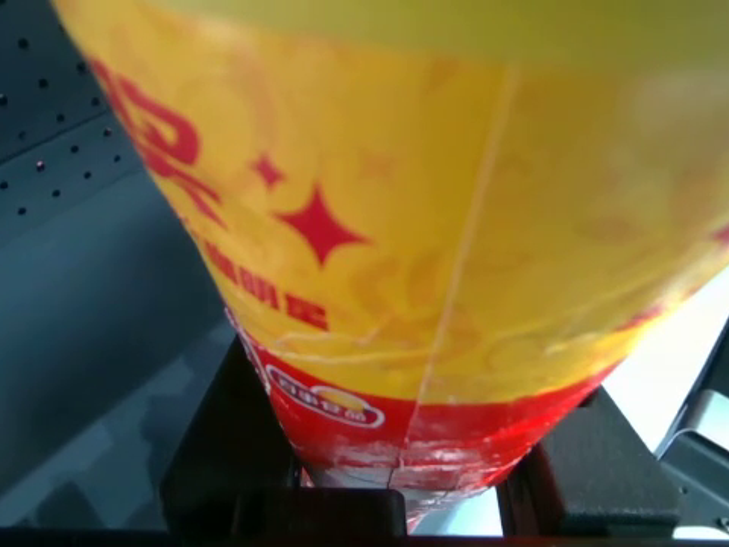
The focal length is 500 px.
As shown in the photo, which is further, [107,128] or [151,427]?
[107,128]

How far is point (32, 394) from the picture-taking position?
0.266m

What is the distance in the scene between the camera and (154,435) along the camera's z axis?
0.865 ft

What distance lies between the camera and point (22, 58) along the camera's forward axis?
0.275 meters

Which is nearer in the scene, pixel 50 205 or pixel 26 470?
pixel 26 470

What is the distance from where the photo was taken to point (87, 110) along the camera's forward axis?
0.322m

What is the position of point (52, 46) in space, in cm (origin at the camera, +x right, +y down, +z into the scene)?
(-18.2, -13.3, 28.4)

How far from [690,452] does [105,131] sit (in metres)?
0.506

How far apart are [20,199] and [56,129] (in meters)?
0.052

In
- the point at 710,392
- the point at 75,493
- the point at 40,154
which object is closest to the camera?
the point at 75,493

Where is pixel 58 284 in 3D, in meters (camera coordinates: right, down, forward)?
(-0.194, 0.007, 0.307)

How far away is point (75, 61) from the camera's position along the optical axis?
0.979ft

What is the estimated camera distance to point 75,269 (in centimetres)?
31.5

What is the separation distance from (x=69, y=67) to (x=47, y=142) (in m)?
0.050

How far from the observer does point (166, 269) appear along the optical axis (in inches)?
12.79

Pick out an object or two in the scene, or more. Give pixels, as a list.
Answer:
- can (441, 228)

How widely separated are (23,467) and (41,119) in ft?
0.673

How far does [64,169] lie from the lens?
330 mm
